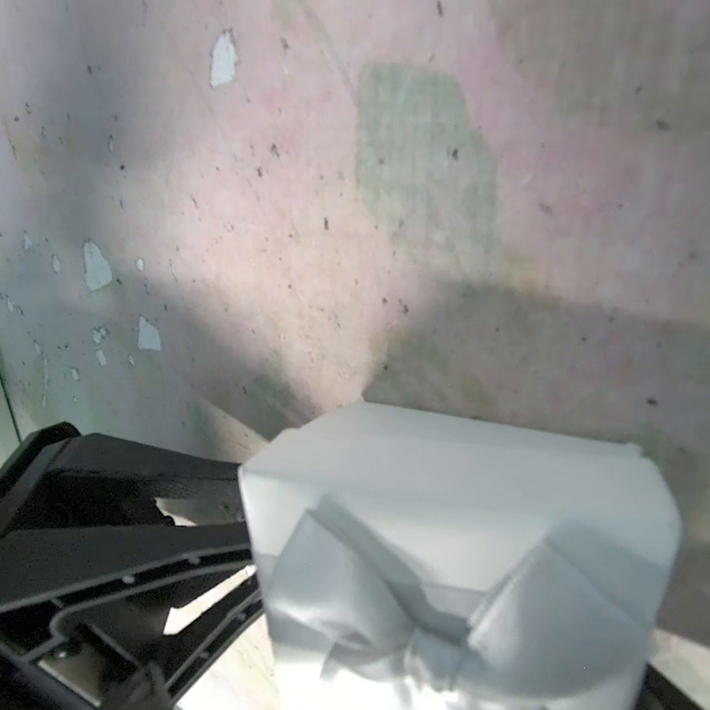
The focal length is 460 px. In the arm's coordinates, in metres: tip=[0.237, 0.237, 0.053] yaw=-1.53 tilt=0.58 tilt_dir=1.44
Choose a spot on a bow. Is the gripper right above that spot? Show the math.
Bow: at (424, 637)
Where the gripper would land: (383, 680)
Offset right in the picture ≈ 0.010 m
Offset up in the picture ≈ 0.017 m
Picture right, in the arm's axes = (cos(yaw), sin(yaw)) = (cos(-1.53), sin(-1.53)) = (0.041, -0.999)
Picture up, in the arm's axes = (-sin(yaw), cos(yaw)) = (0.999, 0.041)
Move = offset right × picture right + offset up × picture up = 0.010 × (0.041, -0.999) + 0.017 × (0.999, 0.041) = (0.017, -0.009) m
Goal = tip + move = (0.237, 0.237) + (0.017, -0.009) = (0.254, 0.228) m
Length of the move = √(0.017² + (-0.009)²) = 0.019 m
Lined up (within 0.02 m)? 0.019 < 0.02, so yes
